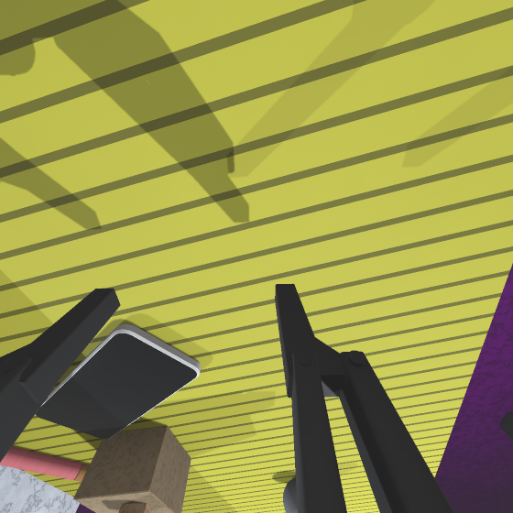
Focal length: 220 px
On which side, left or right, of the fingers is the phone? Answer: Left
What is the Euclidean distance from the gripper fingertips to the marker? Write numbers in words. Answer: Three hundred forty millimetres
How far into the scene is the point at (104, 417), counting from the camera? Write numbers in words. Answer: Two hundred ten millimetres
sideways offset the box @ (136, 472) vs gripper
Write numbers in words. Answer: Left: eighty-three millimetres
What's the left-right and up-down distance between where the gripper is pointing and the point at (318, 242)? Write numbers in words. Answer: Right: sixty-eight millimetres, up: ten millimetres
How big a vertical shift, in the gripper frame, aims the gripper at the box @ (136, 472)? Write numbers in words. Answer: Down: two hundred ten millimetres
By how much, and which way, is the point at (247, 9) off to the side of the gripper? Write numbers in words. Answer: Right: twenty-six millimetres
